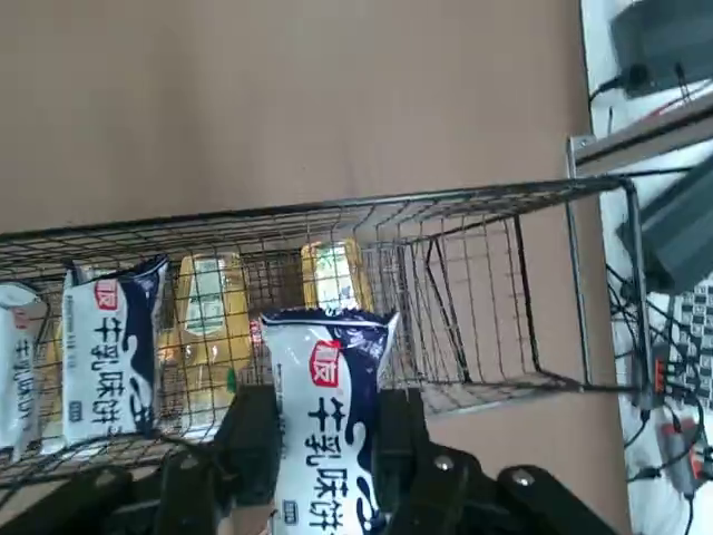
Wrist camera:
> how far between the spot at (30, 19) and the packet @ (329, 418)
27.1 in
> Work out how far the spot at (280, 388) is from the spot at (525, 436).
24.0 in
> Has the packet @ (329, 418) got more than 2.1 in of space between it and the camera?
yes
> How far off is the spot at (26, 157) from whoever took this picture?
21.5 in
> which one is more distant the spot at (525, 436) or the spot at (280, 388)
the spot at (525, 436)
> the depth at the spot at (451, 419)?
24.3 in
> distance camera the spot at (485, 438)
24.5 in
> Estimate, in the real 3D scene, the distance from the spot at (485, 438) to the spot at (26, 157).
28.6 in
